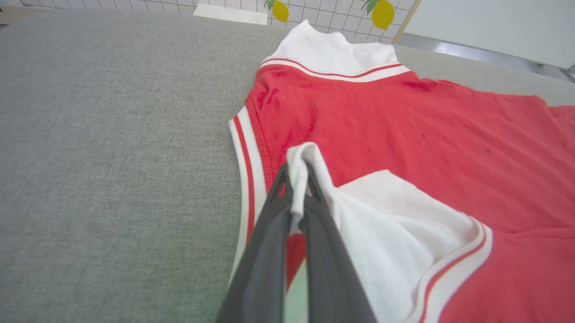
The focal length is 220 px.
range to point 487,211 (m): 0.161
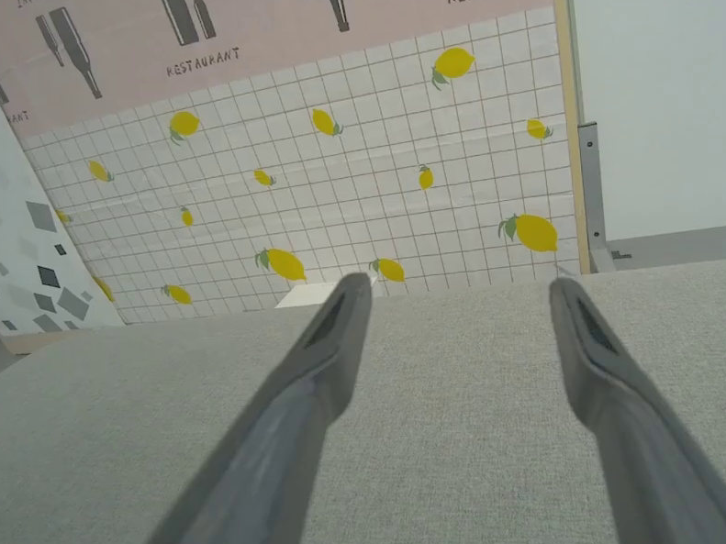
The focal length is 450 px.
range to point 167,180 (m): 1.119
